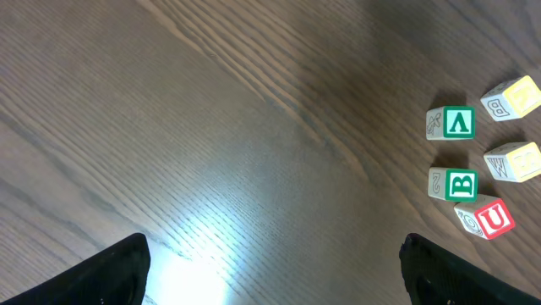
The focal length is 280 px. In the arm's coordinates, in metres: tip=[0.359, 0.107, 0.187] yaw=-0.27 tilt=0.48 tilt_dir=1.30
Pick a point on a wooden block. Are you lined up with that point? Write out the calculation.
Wooden block: at (485, 217)
Going straight down, the gripper lands at: (271, 189)
Error right in the image ≈ 0.203 m
Error up in the image ≈ -0.021 m
Image right, in the arm's axes = (cos(yaw), sin(yaw)) = (cos(-0.27), sin(-0.27)) = (0.964, -0.267)
Image up, in the arm's axes = (-sin(yaw), cos(yaw)) = (0.267, 0.964)
Move = error right × image right + error up × image up = 0.203 × (0.964, -0.267) + (-0.021) × (0.267, 0.964) = (0.190, -0.074) m
Target = tip + move = (0.359, 0.107) + (0.190, -0.074) = (0.549, 0.033) m
Length of the move = √(0.190² + (-0.074)²) = 0.204 m
Lined up (within 0.02 m)? 0.204 ≥ 0.02, so no
